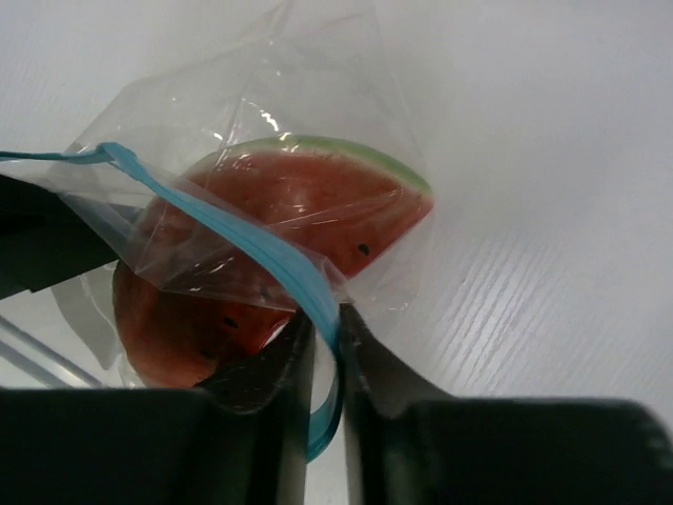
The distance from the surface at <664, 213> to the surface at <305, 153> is 0.197 meters.
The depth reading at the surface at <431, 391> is 0.076 meters.
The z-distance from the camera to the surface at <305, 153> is 0.134 meters.
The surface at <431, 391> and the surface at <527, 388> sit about 0.185 meters from each other.
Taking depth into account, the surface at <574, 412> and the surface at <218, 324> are 0.134 meters apart.
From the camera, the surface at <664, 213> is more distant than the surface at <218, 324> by 0.061 meters.
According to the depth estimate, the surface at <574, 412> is 0.033 meters from the camera.
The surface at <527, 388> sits 0.230 meters from the camera.
